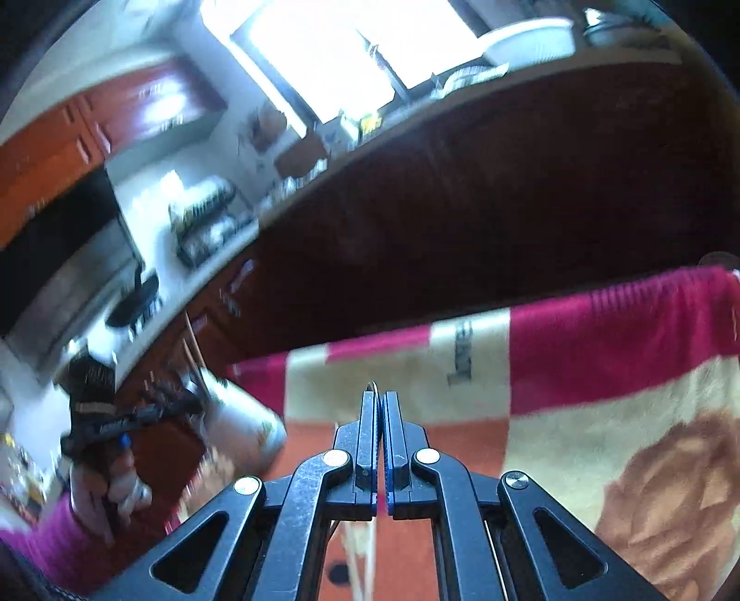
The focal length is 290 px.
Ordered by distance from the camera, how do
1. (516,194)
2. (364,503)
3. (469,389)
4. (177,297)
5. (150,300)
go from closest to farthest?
(364,503)
(469,389)
(516,194)
(177,297)
(150,300)

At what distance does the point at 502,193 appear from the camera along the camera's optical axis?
715 mm

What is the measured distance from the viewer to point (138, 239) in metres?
1.106

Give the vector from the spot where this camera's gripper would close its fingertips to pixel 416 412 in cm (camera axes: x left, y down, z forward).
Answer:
(-4.4, 5.0, 15.6)

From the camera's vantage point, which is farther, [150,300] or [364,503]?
[150,300]

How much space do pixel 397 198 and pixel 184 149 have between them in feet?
5.290

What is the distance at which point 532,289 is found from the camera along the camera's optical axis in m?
0.915

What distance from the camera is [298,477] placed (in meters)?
0.070

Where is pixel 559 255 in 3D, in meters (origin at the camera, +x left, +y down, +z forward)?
(-0.615, -0.239, 0.772)

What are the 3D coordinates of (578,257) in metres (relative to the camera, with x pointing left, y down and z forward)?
(-0.677, -0.234, 0.738)

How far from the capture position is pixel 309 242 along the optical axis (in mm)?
1134

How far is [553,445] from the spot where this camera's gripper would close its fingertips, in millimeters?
165

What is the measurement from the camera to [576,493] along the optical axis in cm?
14.6

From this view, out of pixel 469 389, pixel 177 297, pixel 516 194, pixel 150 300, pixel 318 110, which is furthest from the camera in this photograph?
pixel 318 110

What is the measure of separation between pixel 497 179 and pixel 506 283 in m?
0.393

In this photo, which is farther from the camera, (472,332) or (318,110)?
(318,110)

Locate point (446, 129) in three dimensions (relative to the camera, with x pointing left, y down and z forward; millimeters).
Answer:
(-206, -554, 636)

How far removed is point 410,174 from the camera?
2.574ft

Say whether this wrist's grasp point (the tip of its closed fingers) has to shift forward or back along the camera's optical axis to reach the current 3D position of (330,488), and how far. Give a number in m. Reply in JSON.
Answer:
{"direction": "back", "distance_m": 0.058}

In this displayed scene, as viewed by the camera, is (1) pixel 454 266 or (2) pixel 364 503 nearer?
(2) pixel 364 503

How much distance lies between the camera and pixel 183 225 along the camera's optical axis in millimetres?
1185

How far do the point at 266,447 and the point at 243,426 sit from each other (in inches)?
1.85

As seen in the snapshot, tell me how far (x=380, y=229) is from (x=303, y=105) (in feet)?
3.518

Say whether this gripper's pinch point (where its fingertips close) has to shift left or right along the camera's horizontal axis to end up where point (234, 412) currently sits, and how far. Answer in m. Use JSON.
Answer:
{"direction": "left", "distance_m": 0.191}

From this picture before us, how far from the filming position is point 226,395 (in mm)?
355

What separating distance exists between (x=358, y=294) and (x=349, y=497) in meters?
1.216

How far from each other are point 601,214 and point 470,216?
0.435m
